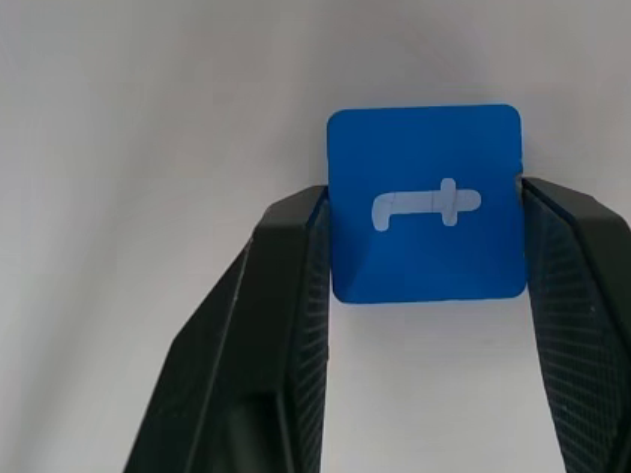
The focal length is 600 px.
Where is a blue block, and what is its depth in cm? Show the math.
Position in the image: (423, 177)
Edges: (423, 108), (429, 300)
Apparent span = sqrt((429 - 423)^2 + (300 - 108)^2) = 192 px
True span: about 3.1 cm
Depth = focal length * true span / apparent span = 600 * 3.1 / 192 = 9.7 cm
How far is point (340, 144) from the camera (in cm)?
9.7
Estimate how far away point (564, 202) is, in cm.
8.2
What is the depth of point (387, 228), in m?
0.096
